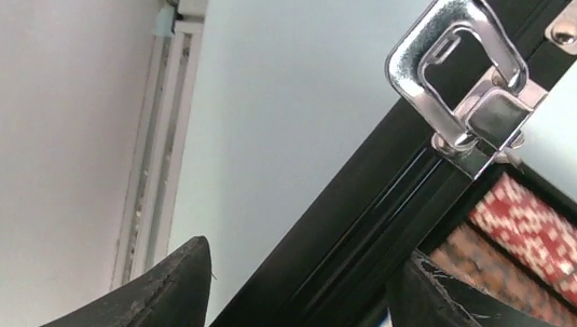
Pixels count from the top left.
[request] Along the viewing direction, how far away is point (x=314, y=57), in centimetres? Round it. Spell it out.
[reply] thirty-nine centimetres
[request] Is point (x=484, y=282) in excess of 20 centimetres from the lens?
[reply] yes
[request] Is point (x=181, y=235) more distant from the camera than 70 centimetres?
[reply] no
[request] From the camera's point of view, is point (x=141, y=215) or point (x=396, y=266) farther away?
[reply] point (x=141, y=215)
[request] depth check: point (x=8, y=60) beyond point (x=155, y=221)?
[reply] no
[request] How far do you reckon point (x=484, y=282) is from point (x=8, y=60), in centimetres? Round it. Spell it out.
[reply] thirty-five centimetres
